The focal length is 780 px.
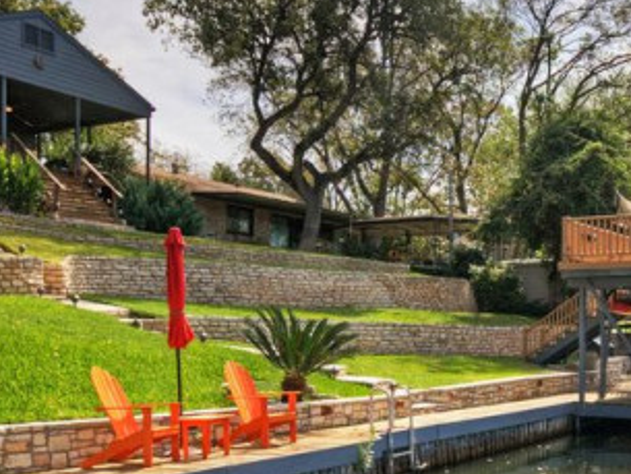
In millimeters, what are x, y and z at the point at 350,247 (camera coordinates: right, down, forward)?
(1614, 458, 32764)

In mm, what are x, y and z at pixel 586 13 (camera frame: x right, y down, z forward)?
(12499, -10301, 35056)

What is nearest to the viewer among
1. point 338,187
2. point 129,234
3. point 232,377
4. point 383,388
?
point 232,377

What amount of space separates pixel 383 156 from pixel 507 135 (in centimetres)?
1075

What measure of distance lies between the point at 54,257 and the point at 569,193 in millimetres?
16731

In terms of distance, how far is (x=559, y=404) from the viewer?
52.4 ft

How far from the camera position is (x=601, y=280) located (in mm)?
15973

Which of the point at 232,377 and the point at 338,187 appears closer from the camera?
the point at 232,377

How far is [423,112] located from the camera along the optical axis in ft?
111

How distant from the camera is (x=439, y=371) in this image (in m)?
18.4

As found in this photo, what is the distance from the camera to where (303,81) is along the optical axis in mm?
32915

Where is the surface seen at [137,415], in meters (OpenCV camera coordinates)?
(-2.29, 2.41, 10.95)

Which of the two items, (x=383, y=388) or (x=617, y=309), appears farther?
(x=617, y=309)

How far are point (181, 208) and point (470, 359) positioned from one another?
10.5 meters

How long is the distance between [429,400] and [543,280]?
17.6 metres

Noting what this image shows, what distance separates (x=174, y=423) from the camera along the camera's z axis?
9.87 metres

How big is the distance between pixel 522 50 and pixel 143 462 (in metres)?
32.2

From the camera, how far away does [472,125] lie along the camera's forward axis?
43811mm

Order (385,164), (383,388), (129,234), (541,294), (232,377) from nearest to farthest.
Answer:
(232,377), (383,388), (129,234), (541,294), (385,164)

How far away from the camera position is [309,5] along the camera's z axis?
3214cm

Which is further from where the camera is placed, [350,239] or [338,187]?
[338,187]

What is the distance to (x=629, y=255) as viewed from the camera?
15259 millimetres

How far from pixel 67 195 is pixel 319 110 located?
13876 mm
